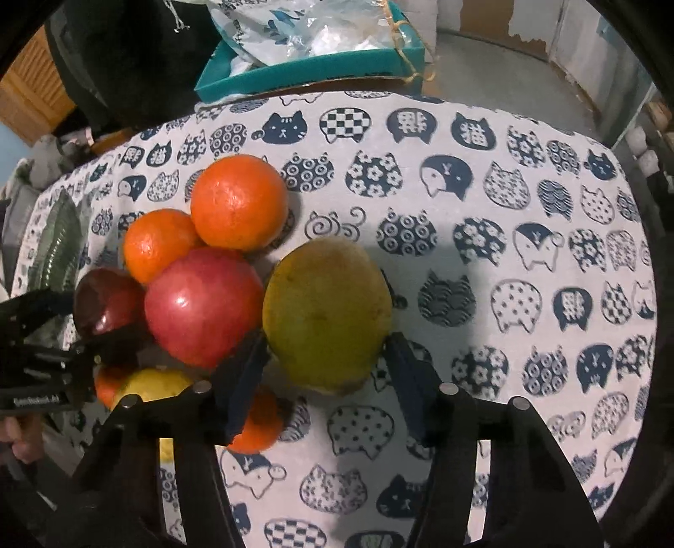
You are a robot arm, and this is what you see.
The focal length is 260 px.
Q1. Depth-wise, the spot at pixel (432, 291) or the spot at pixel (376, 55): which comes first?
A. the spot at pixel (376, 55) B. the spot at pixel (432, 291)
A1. B

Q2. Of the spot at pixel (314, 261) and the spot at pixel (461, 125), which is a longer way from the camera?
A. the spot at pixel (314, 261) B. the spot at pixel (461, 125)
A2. B

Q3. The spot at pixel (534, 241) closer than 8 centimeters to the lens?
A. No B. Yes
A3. A

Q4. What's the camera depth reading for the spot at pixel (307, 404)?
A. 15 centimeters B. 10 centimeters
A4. A

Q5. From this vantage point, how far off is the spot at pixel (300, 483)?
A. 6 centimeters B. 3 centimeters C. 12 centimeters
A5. C

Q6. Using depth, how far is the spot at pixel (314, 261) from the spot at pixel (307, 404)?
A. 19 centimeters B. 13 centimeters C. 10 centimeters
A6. C

